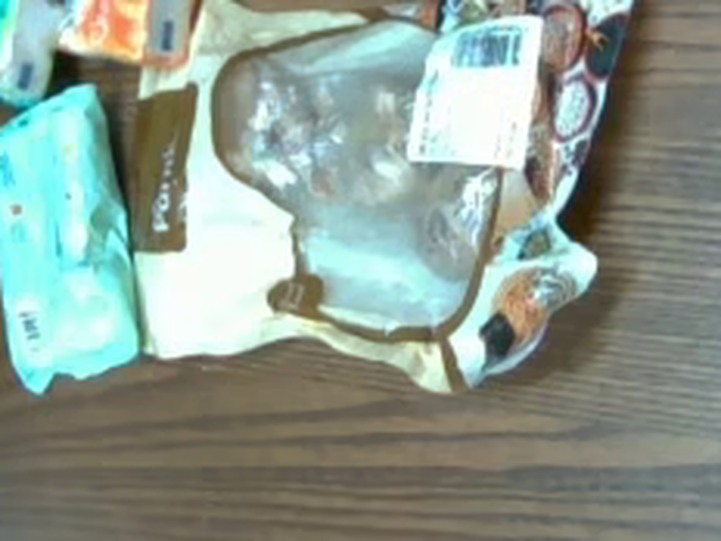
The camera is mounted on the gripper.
As seen in the photo, which lies farther from the camera: the surface at (x=32, y=443) or the surface at (x=340, y=184)?
surface at (x=32, y=443)
the camera and the surface at (x=610, y=486) more than 0.26 m apart? Yes or no?
yes
Please tell me the depth of the surface at (x=613, y=147) as seen from the camera. [metres]
0.337
How far from the camera would you say the surface at (x=23, y=433) is, in metres?
0.487
